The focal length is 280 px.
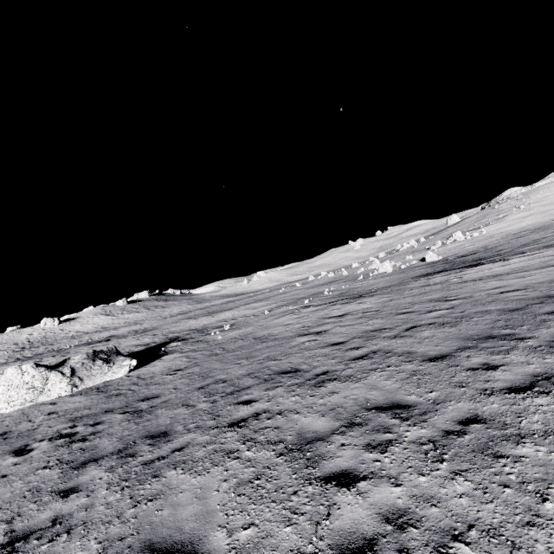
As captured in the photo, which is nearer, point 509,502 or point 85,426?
point 509,502

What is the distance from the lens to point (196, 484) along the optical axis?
16.0ft

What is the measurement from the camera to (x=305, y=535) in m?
3.38

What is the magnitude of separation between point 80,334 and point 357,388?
68.1 metres

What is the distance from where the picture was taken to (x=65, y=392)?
15.1 meters

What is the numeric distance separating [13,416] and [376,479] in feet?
56.7

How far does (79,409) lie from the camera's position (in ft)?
39.9

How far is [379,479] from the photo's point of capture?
3.88m

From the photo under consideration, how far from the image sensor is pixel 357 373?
24.5 feet

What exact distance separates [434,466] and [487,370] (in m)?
3.05

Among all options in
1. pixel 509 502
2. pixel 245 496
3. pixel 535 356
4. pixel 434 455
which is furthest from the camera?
pixel 535 356

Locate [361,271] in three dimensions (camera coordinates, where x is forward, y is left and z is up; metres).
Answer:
(48.16, -14.67, 0.98)

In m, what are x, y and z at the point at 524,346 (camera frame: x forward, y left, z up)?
(6.39, -5.70, -1.61)

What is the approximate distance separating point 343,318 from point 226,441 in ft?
33.4

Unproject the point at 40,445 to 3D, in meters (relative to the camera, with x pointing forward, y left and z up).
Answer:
(8.98, 7.68, -5.46)

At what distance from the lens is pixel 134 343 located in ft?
99.1

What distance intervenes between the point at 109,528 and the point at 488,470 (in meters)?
5.66

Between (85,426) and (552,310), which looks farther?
(85,426)

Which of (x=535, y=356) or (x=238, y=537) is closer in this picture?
(x=238, y=537)

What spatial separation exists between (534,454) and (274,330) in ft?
47.6

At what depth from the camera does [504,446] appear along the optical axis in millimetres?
3830

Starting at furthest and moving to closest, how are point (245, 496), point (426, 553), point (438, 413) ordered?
point (438, 413)
point (245, 496)
point (426, 553)

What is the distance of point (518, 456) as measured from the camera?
3.61 m
